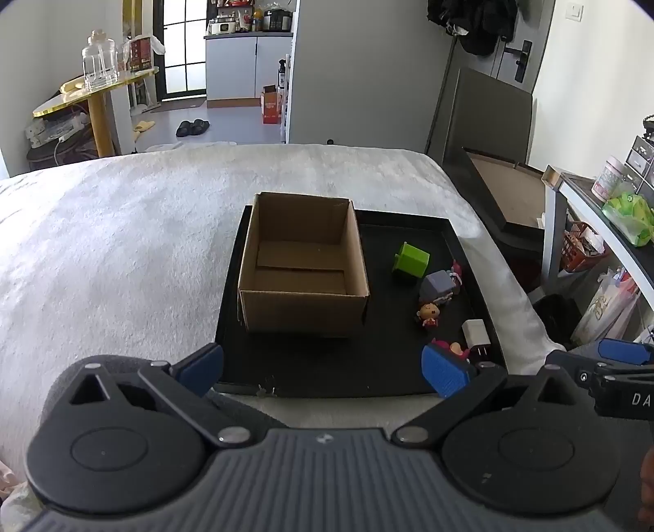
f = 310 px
quick q: the white charger plug near [475, 334] farther from cam than the white fuzzy blanket near [123, 246]? Yes or no?
No.
Tell me whether the dark cabinet near [491, 184] is closer to the camera than the grey cube toy near [437, 287]. Yes or no?
No.
How far does the camera sit from the green block near [410, 258]? Measure in inches. Roughly is fine.
18 in.
Distance, the dark cabinet near [491, 184] to the white charger plug near [475, 334]? Measure in inches. Roughly is fine.
21 in.
camera-to-yellow side table near [94, 107] minus camera-to-black tray near [327, 364]? Measure in inches. Roughly is fine.
16 in.
distance from camera to the empty cardboard box near [303, 266]? Measure in inches. Roughly is fine.
19 in.
Given the spot at pixel [86, 211] and the spot at pixel [187, 132], return the one closer to the camera.
The spot at pixel [86, 211].
